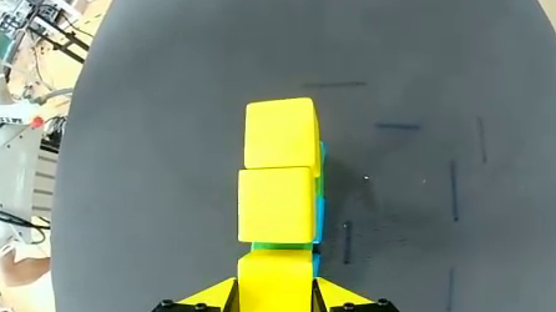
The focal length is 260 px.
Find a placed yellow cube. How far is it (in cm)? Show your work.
Position in the image: (274, 278)
Edge pixels: (239, 290), (311, 290)
Size in the image = 311 - 239 = 72 px
Physical size: about 2.8 cm
Depth = focal length * physical size / size in the image = 260 * 2.8 / 72 = 10.1 cm
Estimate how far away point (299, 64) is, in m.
0.208
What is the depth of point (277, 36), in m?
0.217
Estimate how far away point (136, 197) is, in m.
0.226
